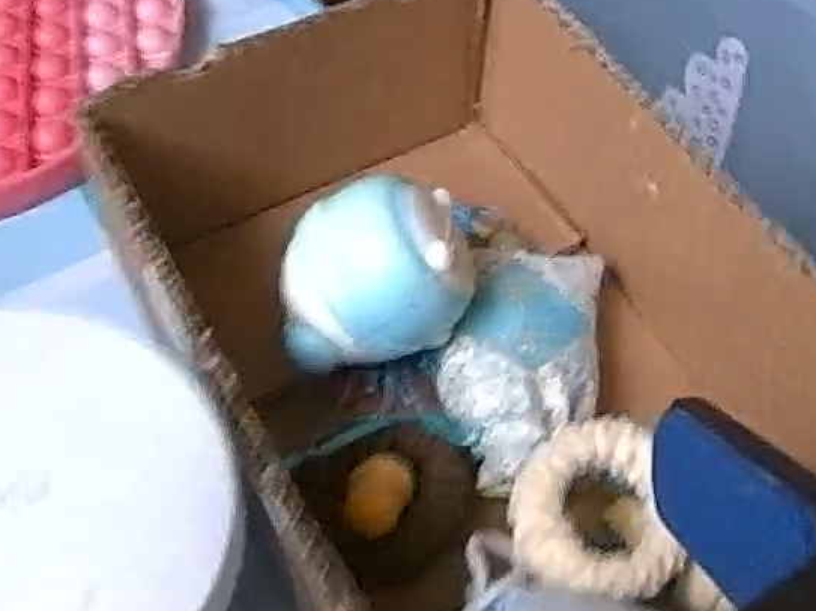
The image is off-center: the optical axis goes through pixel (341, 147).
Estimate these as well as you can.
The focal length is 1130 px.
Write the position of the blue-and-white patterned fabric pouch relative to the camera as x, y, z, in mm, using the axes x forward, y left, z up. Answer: [281, -51, -55]
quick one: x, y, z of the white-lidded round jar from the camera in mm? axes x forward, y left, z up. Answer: [202, 43, -74]
